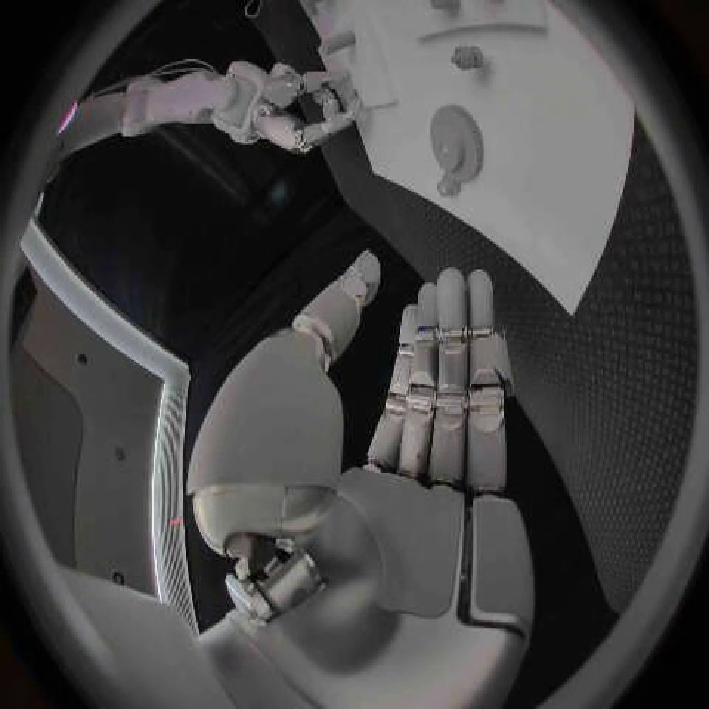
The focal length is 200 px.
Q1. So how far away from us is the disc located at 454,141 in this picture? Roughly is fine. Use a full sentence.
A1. The disc located at 454,141 appears at a camera distance of 0.13 m.

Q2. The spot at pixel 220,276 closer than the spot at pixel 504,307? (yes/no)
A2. No

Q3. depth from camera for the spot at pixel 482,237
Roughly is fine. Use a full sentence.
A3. The spot at pixel 482,237 is at a depth of 0.19 m.

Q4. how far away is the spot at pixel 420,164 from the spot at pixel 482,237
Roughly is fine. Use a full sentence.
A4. The 3D distance between the spot at pixel 482,237 and the spot at pixel 420,164 comes to 0.11 m.

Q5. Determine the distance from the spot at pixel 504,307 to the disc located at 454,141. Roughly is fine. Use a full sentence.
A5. The distance from the spot at pixel 504,307 to the disc located at 454,141 is 0.18 m.

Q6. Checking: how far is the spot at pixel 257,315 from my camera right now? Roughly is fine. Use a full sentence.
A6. The depth at the spot at pixel 257,315 is 1.45 m.

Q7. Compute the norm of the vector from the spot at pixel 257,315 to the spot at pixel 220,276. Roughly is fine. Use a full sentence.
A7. Between the spot at pixel 257,315 and the spot at pixel 220,276, the distance is 0.37 m.

